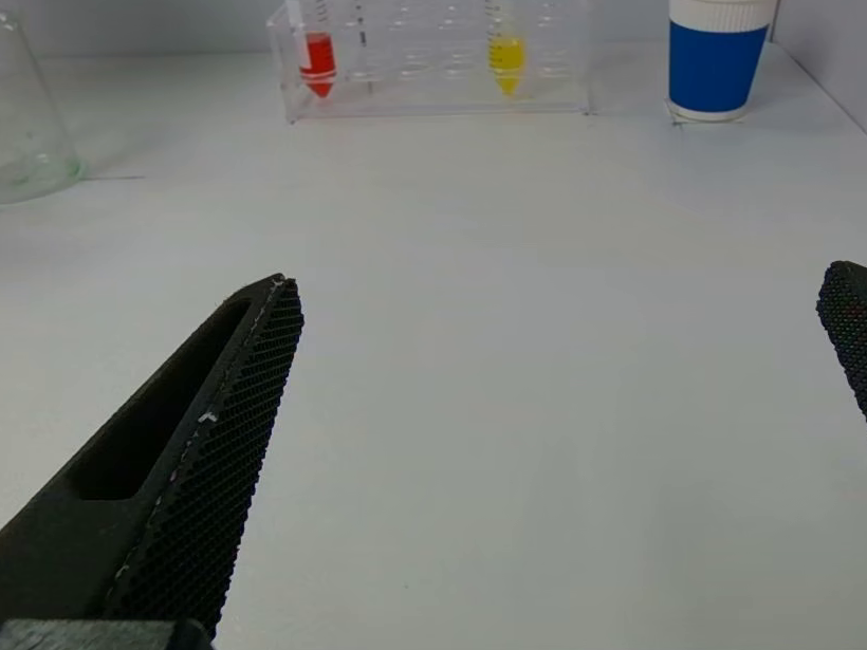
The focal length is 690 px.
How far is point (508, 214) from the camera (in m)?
0.412
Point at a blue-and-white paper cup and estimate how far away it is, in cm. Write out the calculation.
Location: (725, 1)
Opposite edges: (670, 45), (763, 46)
Size in the image = sqrt((763 - 670)**2 + (46 - 45)**2) = 93 px
Actual size ~ 6.2 cm
Distance from the camera = focal length * actual size / size in the image = 690 * 6.2 / 93 = 46.0 cm
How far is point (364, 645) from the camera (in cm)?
21.1
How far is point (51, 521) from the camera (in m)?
0.074
